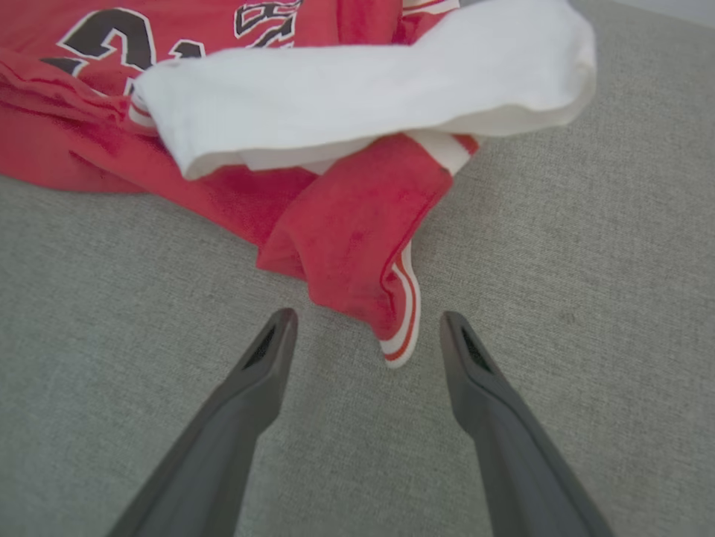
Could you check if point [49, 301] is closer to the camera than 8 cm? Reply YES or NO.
NO.
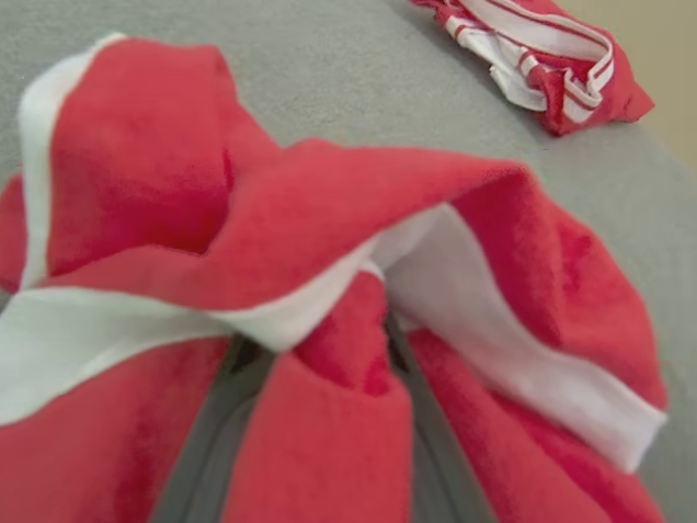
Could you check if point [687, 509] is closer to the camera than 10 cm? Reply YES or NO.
NO.
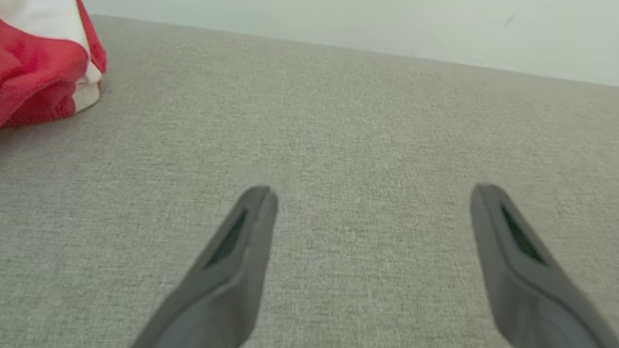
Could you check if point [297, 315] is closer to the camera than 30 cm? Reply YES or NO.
YES.
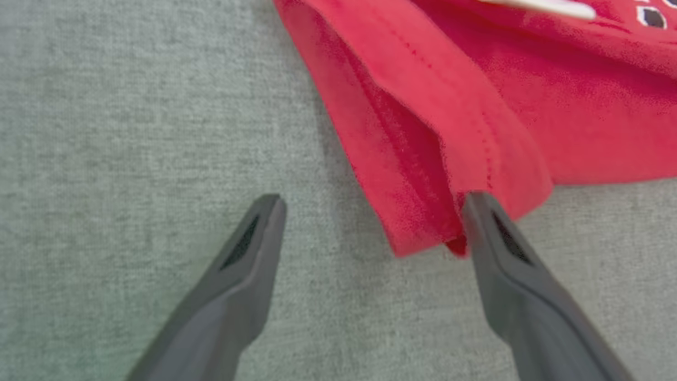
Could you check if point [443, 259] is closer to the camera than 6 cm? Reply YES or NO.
NO.
